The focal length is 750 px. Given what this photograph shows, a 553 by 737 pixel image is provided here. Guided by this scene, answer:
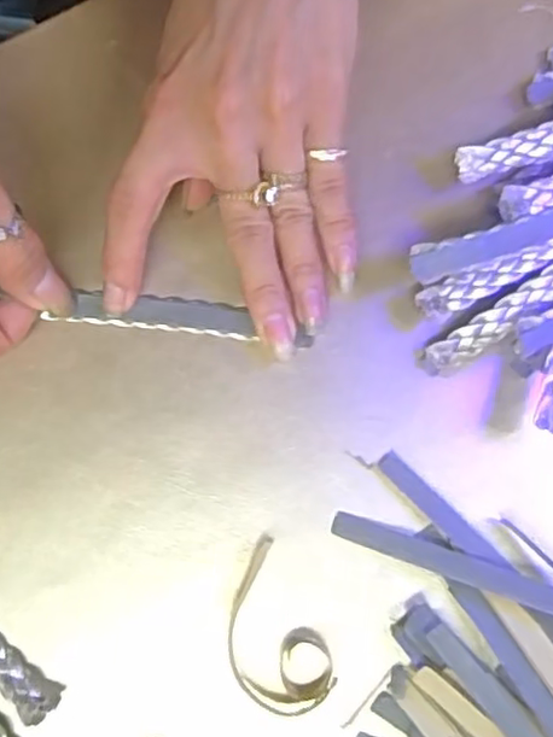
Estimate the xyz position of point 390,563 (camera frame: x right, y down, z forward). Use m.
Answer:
(0.041, 0.070, 0.275)

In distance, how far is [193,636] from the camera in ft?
0.880

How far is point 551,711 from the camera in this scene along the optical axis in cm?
26.1

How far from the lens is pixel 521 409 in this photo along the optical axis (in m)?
0.287

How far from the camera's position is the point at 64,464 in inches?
10.83

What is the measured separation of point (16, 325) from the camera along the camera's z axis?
0.270m

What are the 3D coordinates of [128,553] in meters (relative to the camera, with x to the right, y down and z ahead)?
(-0.054, 0.067, 0.271)

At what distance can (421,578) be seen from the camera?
0.903 feet

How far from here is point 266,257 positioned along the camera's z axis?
273 millimetres

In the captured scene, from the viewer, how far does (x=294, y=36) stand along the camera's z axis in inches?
9.60

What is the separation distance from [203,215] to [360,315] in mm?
72

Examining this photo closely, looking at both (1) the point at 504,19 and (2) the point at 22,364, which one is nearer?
(2) the point at 22,364

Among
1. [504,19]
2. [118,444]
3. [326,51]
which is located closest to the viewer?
[326,51]

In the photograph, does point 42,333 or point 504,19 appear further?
point 504,19

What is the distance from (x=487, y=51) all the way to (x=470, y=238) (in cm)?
9.6

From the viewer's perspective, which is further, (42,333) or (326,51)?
(42,333)

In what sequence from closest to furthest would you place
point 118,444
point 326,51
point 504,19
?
point 326,51 < point 118,444 < point 504,19

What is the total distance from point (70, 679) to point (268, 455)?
106 mm

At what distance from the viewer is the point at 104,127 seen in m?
0.295

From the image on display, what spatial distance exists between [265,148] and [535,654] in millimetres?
196

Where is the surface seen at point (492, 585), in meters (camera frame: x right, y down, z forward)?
(0.074, 0.075, 0.266)

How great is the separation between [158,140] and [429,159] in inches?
4.30

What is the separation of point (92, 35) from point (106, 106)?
0.032 metres
